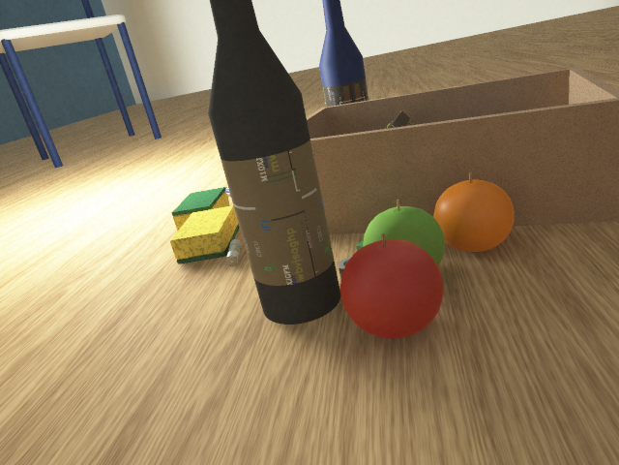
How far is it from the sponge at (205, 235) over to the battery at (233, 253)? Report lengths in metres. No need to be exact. 0.05 m
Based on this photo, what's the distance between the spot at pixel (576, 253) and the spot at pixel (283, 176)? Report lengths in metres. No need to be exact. 0.28 m
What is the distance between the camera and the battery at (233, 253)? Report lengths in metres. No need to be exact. 0.53 m
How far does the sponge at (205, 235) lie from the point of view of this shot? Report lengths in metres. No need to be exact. 0.55 m
